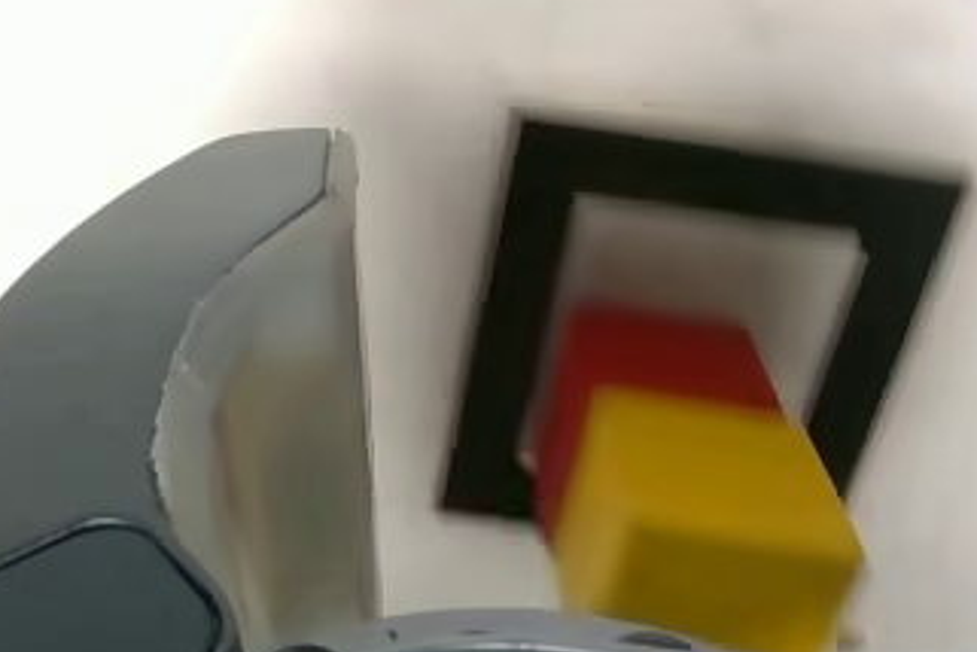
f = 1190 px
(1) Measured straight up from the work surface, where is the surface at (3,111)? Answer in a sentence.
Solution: Its height is 0.0 inches.
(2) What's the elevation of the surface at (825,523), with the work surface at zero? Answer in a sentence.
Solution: Its height is 2.8 inches.
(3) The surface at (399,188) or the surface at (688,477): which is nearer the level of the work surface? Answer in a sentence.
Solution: The surface at (399,188) is lower.
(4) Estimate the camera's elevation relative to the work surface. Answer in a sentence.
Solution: The camera is at 9.3 inches.
